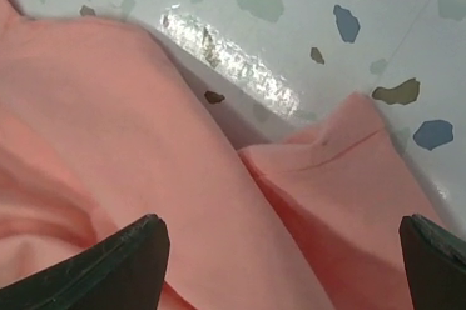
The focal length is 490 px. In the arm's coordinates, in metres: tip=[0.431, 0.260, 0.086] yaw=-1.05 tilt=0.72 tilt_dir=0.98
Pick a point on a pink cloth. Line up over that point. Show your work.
Pink cloth: at (30, 136)
Where the gripper would land: (325, 182)
Error right in the picture: about -0.166 m
Error up in the picture: about 0.003 m
Picture right, in the arm's axes = (cos(yaw), sin(yaw)) = (cos(-1.05), sin(-1.05)) = (0.498, -0.867)
Picture up, in the arm's axes = (-sin(yaw), cos(yaw)) = (0.867, 0.498)
Move = error right * picture right + error up * picture up = -0.166 * (0.498, -0.867) + 0.003 * (0.867, 0.498) = (-0.080, 0.145) m
Target = tip + move = (0.431, 0.260) + (-0.080, 0.145) = (0.351, 0.405) m
Distance to move = sqrt((-0.080)^2 + 0.145^2) = 0.166 m
Lined up to begin with (within 0.02 m)? 0.166 >= 0.02, so no
